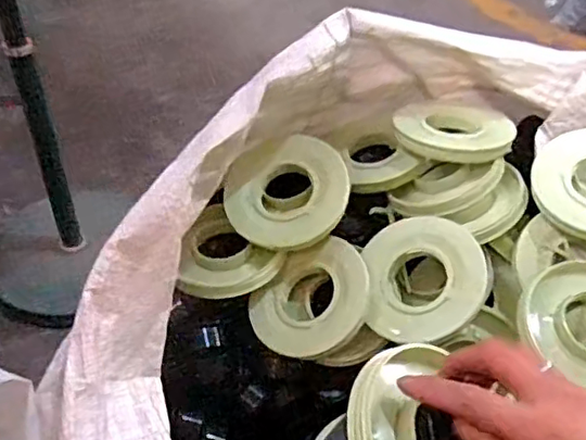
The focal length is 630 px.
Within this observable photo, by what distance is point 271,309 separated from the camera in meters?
0.653

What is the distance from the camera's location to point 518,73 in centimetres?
69.4

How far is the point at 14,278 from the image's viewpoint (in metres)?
1.164

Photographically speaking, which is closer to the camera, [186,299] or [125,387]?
[125,387]

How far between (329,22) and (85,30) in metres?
1.653

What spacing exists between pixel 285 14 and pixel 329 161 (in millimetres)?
1447

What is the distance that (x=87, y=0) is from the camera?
206.0 centimetres

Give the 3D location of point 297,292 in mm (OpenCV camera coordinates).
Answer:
(5, 78, 680)

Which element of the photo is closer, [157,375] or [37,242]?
[157,375]

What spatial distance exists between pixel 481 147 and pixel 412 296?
0.177 meters

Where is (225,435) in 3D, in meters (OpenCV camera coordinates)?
(-0.066, 0.211, 0.616)

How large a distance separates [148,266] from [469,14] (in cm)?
213.8

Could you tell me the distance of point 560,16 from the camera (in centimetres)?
223.0

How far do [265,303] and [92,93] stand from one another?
133.6cm

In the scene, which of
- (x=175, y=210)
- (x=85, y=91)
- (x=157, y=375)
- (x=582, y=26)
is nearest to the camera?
(x=175, y=210)

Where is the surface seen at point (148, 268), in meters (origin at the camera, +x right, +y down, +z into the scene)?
(-0.120, 0.040, 0.520)

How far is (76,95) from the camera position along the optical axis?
181.3cm

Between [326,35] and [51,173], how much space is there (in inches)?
24.15

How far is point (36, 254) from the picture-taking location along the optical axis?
4.094 ft

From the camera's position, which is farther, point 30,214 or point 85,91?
point 85,91

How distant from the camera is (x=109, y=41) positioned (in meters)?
2.147

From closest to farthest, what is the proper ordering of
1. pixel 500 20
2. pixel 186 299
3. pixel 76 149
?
pixel 186 299 → pixel 76 149 → pixel 500 20

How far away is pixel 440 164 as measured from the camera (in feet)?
2.322
